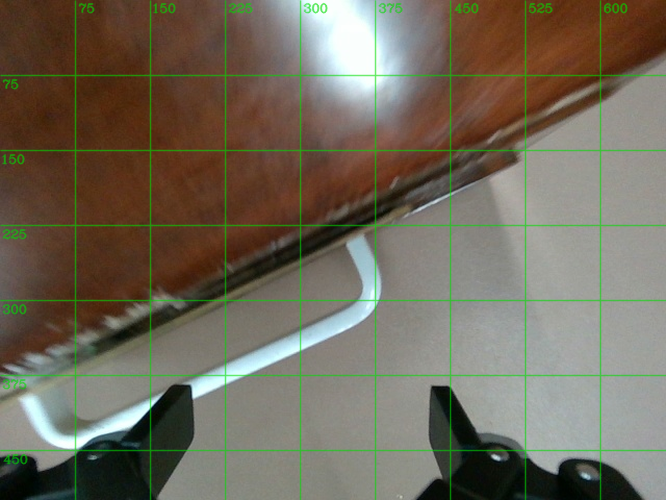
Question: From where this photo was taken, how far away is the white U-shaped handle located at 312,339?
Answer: around 0.314 m

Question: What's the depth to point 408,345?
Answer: around 0.305 m

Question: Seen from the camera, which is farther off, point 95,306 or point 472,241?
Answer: point 472,241

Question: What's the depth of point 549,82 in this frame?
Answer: around 0.088 m

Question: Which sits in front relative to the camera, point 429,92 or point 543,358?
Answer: point 429,92

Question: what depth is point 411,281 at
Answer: around 0.303 m

